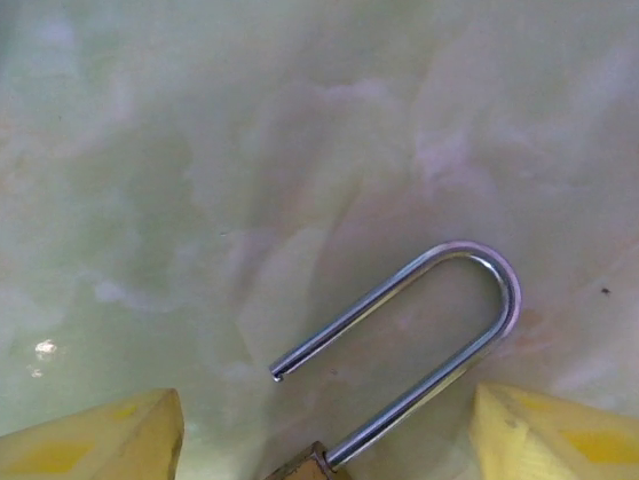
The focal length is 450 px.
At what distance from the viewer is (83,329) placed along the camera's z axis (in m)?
0.103

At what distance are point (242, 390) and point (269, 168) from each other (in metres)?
0.049

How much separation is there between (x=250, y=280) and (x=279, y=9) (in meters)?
0.060

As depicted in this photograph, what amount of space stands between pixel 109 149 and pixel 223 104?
1.14 inches

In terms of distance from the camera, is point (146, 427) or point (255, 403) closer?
point (146, 427)

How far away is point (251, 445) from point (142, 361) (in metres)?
0.031

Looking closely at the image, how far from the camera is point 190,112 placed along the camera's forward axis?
0.100 meters

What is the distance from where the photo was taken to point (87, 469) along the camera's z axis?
2.46 inches

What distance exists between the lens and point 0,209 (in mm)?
105

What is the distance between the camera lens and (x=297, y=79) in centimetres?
9.8

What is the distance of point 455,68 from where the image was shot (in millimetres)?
94

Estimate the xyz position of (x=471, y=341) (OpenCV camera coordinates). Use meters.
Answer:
(0.032, 0.021, 0.094)

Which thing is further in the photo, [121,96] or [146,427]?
[121,96]

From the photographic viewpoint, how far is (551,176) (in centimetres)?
9.2

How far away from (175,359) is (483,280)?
0.229 ft

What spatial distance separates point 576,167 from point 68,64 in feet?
0.381

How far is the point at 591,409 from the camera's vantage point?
0.076 m

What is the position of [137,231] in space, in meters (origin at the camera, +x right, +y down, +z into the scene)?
(-0.042, -0.002, 0.102)

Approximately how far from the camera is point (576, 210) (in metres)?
0.092

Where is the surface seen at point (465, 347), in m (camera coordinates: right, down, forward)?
(0.031, 0.023, 0.094)
